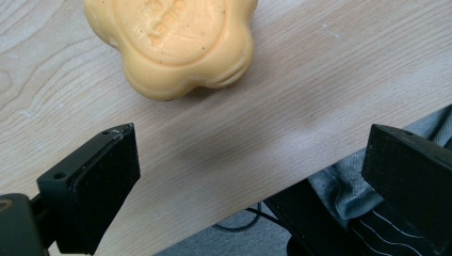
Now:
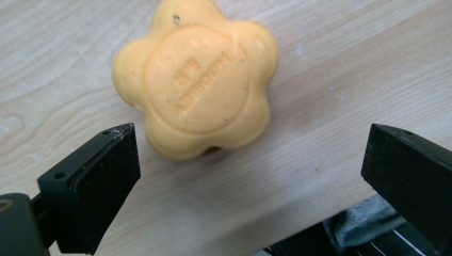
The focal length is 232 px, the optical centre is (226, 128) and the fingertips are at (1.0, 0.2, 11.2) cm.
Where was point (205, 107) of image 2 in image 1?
[181, 36]
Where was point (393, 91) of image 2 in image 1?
[394, 25]
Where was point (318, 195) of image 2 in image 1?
[314, 144]
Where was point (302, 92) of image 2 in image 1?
[292, 31]
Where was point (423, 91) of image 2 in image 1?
[428, 23]
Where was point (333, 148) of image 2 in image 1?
[328, 93]
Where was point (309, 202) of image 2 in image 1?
[305, 151]
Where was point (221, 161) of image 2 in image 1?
[210, 110]
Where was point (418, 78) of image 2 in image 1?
[422, 9]
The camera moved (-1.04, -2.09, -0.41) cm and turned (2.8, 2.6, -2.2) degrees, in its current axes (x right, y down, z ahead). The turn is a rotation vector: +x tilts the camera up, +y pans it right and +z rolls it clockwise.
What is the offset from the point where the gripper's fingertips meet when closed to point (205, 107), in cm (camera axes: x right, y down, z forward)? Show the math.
Same point in image 1: (181, 36)
Lens distortion: small
Without the rotation = (181, 36) rotated by (-2.8, -2.6, 2.2) degrees = (174, 46)
Disparity in y = 46 − 107 = -61 px
Pixels from centre = 46 − 128 = -82 px
Depth = (focal length × move down − pixels from centre × move ahead) / disparity = (232 × (-2.09) − (-82) × (-0.41)) / (-61) = (-484.88 − 33.62) / (-61) = -518.5 / (-61) = 8.5 cm
Right of the camera = (x − centre x) × depth / focal length = (205 − 226) × 8.5 / 232 = -0.8 cm
Down from the camera = (y − centre y) × depth / focal length = (107 − 128) × 8.5 / 232 = -0.8 cm
From the fingertips = (right, down, depth) − fingertips = (-0.8, -0.8, 8.5) − (1.0, 0.2, 11.2) = (-1.8, -1.0, -2.7) cm
Between the fingers? maybe
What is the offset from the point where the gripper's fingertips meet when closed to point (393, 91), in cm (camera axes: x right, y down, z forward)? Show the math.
Same point in image 1: (394, 25)
Lens distortion: small
Without the rotation = (394, 25) rotated by (-2.8, -2.6, 2.2) degrees = (379, 47)
Disparity in y = 47 − 91 = -44 px
Pixels from centre = 47 − 128 = -81 px
Depth = (focal length × move down − pixels from centre × move ahead) / disparity = (232 × (-2.09) − (-81) × (-0.41)) / (-44) = (-484.88 − 33.21) / (-44) = -518.09 / (-44) = 11.8 cm
Right of the camera = (x − centre x) × depth / focal length = (393 − 226) × 11.8 / 232 = 8.5 cm
Down from the camera = (y − centre y) × depth / focal length = (91 − 128) × 11.8 / 232 = -1.9 cm
From the fingertips = (right, down, depth) − fingertips = (8.5, -1.9, 11.8) − (1.0, 0.2, 11.2) = (7.5, -2.1, 0.6) cm
Between the fingers? no
